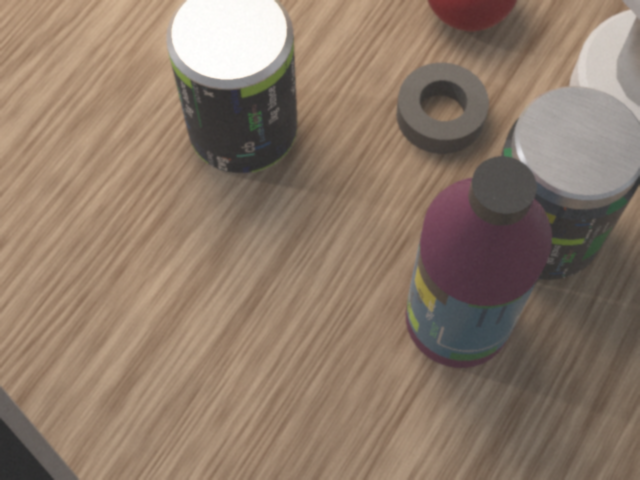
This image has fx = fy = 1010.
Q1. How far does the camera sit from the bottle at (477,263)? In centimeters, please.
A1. 49.3 cm

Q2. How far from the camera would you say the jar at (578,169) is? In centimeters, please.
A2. 54.3 cm

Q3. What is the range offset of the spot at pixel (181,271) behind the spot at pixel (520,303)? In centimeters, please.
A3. 10.7 cm

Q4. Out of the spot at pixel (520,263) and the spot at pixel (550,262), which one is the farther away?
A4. the spot at pixel (550,262)

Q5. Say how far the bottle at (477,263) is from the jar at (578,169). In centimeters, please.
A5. 9.4 cm

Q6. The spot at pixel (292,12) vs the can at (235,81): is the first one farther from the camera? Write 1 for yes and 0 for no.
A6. 1

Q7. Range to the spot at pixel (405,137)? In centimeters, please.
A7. 68.1 cm

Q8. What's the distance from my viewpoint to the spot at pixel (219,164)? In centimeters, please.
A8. 65.9 cm

